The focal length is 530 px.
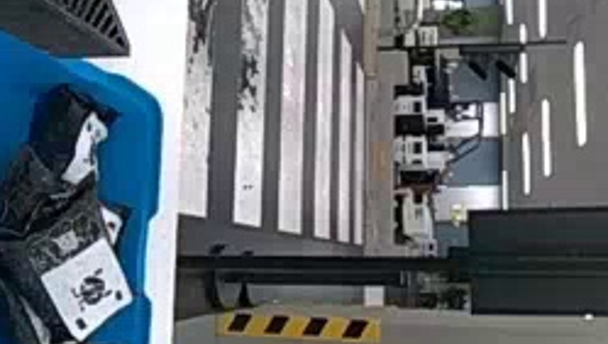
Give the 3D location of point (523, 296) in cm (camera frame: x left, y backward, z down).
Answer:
(-69.5, -163.4, 39.4)

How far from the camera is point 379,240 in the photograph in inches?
302.20

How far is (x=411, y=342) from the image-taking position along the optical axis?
2323 mm

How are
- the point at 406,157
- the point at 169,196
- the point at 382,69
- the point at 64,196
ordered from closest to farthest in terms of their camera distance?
the point at 64,196 < the point at 169,196 < the point at 382,69 < the point at 406,157

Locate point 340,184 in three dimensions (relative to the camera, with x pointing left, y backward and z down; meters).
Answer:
(-0.378, -5.438, 0.129)

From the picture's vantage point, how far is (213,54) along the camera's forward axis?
2644 millimetres

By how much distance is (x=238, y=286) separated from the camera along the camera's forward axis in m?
2.773

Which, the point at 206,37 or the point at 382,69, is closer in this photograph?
the point at 206,37

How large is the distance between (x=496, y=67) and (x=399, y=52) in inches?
51.43

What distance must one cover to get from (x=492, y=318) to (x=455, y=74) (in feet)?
25.992

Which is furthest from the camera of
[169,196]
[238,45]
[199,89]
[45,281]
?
[238,45]

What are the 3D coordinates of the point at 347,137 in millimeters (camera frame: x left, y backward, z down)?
(-488, -5865, -372)

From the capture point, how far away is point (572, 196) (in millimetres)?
6699

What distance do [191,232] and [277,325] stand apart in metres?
0.617

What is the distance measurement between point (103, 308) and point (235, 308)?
2415 millimetres

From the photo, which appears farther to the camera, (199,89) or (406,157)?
(406,157)

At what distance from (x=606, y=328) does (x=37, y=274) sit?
8.225 feet

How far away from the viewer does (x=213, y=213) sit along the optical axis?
2599mm

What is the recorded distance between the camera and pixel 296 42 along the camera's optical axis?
13.236 feet

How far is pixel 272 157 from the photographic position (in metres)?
3.444

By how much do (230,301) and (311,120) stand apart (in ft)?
6.664

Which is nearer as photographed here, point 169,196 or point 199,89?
point 169,196

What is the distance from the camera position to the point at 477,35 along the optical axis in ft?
30.539
